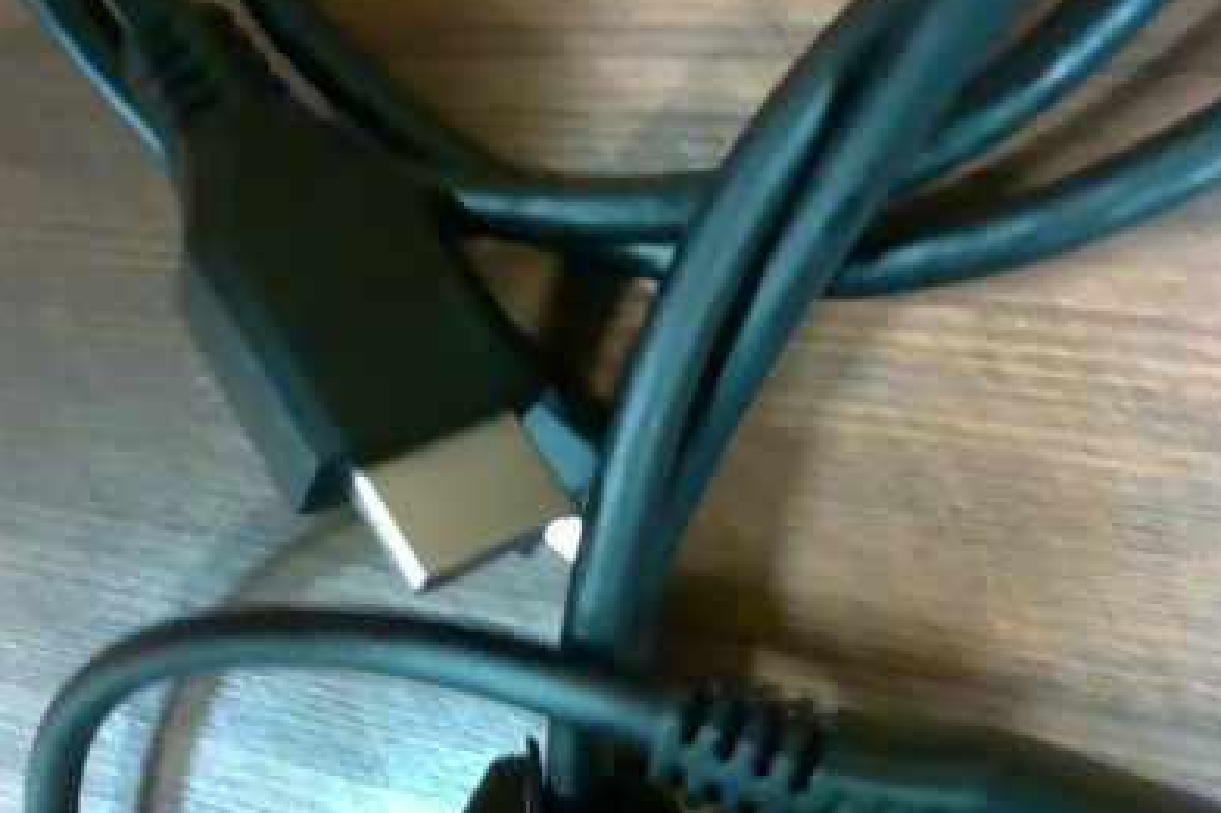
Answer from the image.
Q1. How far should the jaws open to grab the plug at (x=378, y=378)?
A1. Close to 2.3 centimetres.

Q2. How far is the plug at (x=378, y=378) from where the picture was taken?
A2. Close to 8.2 centimetres.

